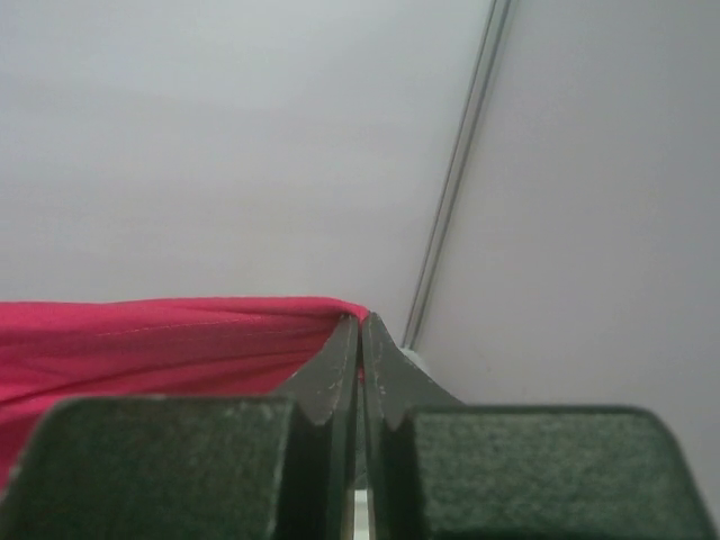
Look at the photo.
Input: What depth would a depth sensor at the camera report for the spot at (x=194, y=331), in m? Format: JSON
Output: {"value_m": 0.16}
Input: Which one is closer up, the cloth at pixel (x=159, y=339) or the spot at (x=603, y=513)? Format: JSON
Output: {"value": "spot at (x=603, y=513)"}
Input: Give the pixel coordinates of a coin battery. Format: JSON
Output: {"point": null}
